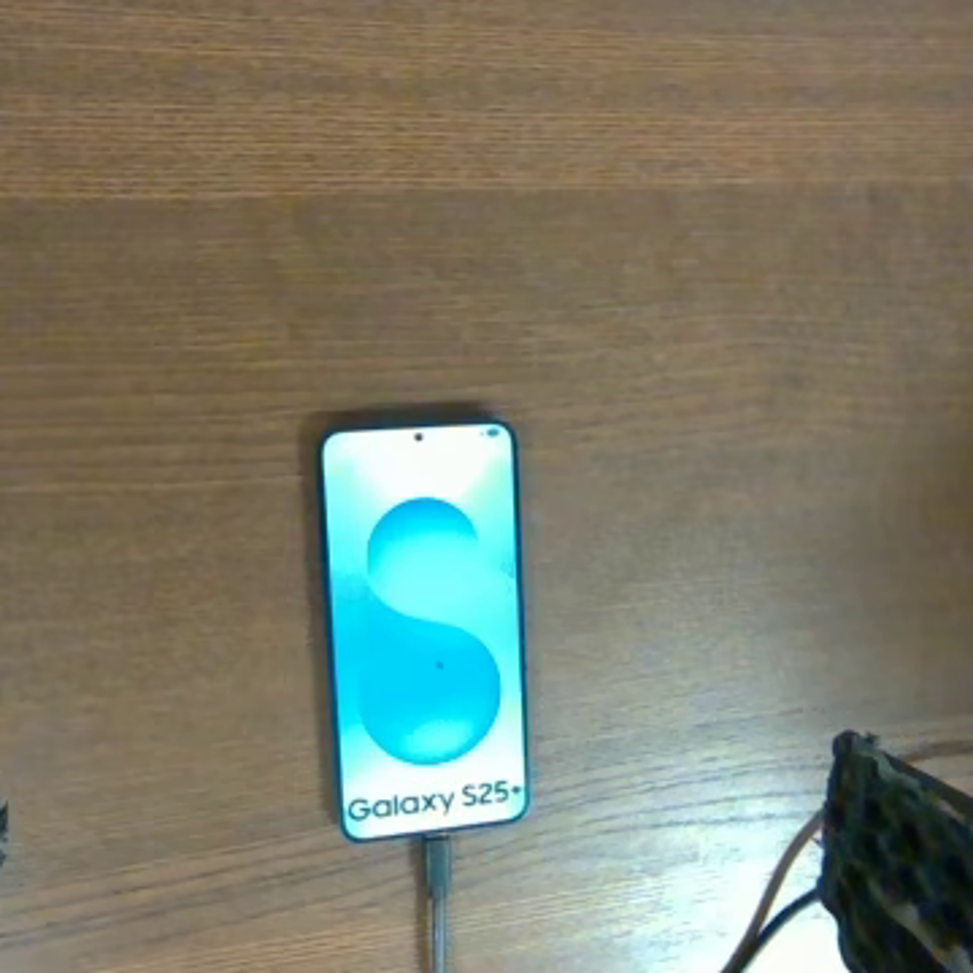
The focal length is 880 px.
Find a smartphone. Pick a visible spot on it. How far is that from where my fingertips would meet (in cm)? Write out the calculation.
Where the fingertips would meet: pixel (406, 798), depth ~ 9.5 cm
Smartphone: pixel (422, 495), depth ~ 32.7 cm
Forward = object depth - fingertip depth = 32.7 - 9.5 = 23.2 cm
Right of the fingertips ~ 0.4 cm
Down from the fingertips ~ -3.1 cm
Distance = sqrt(forward**2 + right**2 + down**2) = sqrt(23.2**2 + 0.4**2 + (-3.1)**2) = 23.4 cm
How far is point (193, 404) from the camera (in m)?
0.319
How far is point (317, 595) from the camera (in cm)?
33.2
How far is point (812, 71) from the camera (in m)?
0.358
